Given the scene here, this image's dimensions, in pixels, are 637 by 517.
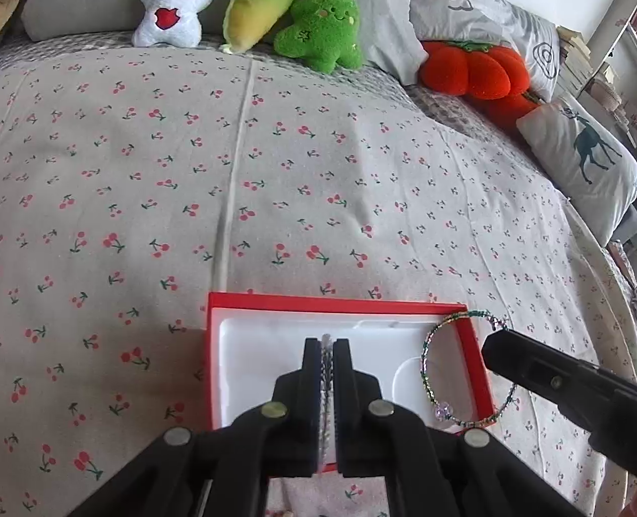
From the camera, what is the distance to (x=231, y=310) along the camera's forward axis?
16.0 centimetres

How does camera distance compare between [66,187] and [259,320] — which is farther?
[66,187]

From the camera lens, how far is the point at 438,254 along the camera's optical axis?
0.313 meters

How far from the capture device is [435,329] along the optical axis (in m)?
0.206

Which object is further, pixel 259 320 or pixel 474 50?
pixel 474 50

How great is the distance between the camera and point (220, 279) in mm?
208

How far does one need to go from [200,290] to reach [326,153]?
19.1 centimetres

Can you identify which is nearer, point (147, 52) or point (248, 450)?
point (248, 450)

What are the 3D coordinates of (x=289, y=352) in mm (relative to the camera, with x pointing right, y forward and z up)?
(-16, 168, -52)

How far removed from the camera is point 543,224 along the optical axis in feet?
1.409

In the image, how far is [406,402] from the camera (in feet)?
0.578

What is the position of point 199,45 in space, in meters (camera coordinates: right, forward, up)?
(-0.189, 0.382, 0.342)

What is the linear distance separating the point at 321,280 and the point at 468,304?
0.504ft

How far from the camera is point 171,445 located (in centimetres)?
6.0

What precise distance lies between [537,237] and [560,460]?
347mm

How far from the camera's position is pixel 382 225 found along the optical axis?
0.976 feet

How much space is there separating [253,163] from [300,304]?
0.168 meters

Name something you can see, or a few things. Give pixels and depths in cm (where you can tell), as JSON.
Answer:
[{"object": "red box", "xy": [339, 302], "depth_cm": 17.6}, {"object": "cherry-print bedspread", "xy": [187, 181], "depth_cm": 24.7}, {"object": "green beaded bracelet", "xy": [427, 373]}]
